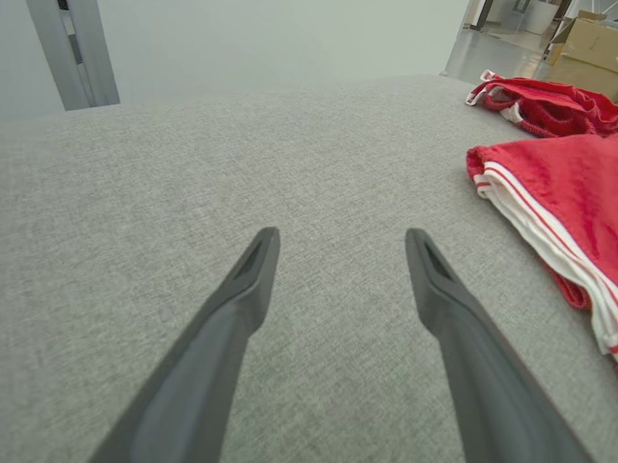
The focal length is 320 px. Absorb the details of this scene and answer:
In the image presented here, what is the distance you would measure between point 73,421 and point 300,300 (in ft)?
0.27

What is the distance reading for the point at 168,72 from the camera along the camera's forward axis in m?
0.54

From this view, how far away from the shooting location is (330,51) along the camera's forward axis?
0.70 m

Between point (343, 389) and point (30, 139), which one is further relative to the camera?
point (30, 139)

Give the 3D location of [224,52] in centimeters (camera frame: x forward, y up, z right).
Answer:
(56.7, 32.6, -15.2)

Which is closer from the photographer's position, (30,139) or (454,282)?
(454,282)

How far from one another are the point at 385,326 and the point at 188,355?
88mm

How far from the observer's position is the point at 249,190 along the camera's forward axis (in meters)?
0.18

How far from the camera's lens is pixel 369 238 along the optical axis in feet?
0.55

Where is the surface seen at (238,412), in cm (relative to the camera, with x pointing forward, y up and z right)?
(10.6, -5.9, -2.3)

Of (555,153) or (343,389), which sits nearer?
(343,389)

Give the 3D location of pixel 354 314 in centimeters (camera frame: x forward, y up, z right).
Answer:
(13.5, -3.5, 2.0)

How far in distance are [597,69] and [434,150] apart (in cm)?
282.9

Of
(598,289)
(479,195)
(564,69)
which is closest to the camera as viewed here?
(598,289)

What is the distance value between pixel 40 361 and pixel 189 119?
0.18m

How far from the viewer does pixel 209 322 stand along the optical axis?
0.07 meters

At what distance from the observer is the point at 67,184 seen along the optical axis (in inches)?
6.84

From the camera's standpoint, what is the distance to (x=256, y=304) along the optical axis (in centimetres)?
8.5

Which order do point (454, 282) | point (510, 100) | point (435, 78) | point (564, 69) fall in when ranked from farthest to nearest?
point (564, 69) → point (435, 78) → point (510, 100) → point (454, 282)

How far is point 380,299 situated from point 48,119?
0.834 ft

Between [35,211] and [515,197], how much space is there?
262 millimetres

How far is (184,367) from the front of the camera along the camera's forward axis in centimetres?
6.5

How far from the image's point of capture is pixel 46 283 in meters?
0.13
